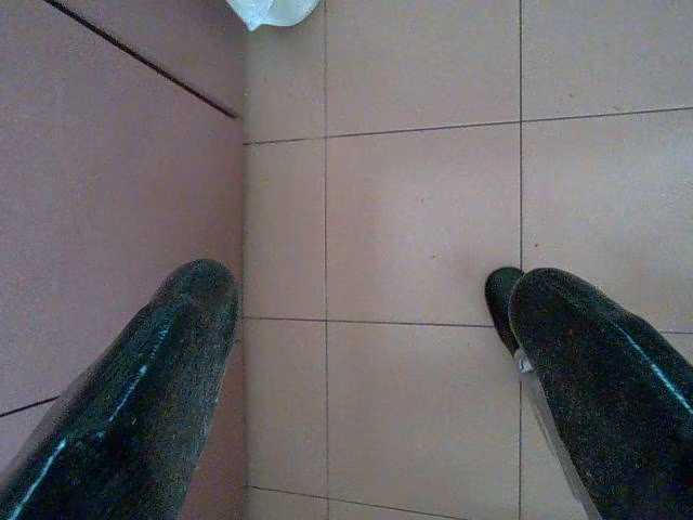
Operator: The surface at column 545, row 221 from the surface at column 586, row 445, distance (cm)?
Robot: 60.9 cm
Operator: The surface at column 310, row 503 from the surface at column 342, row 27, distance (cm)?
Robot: 79.8 cm
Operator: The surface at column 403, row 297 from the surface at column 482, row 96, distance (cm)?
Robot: 32.3 cm
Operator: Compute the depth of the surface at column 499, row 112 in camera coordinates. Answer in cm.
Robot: 64.5 cm
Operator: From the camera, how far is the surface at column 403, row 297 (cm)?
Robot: 69.5 cm
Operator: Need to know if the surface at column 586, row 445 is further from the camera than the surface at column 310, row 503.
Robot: nope
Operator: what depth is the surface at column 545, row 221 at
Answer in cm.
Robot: 63.3 cm
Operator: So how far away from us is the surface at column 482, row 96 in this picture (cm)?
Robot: 65.1 cm
